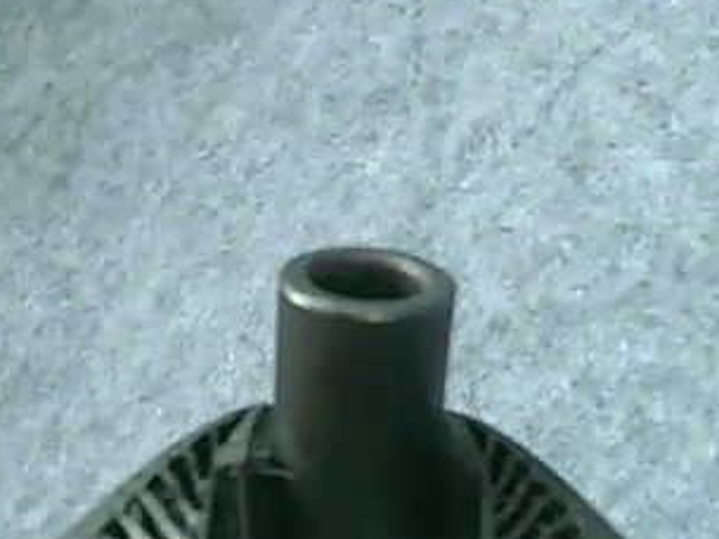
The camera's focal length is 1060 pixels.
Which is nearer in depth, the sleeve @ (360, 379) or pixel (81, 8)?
The sleeve @ (360, 379)

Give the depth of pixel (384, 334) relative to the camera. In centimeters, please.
10.2 centimeters

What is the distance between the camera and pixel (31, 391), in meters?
0.245 meters

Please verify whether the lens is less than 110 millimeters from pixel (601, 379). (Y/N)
N

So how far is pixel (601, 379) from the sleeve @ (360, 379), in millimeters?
93 millimeters

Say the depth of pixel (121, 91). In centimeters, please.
28.7 centimeters

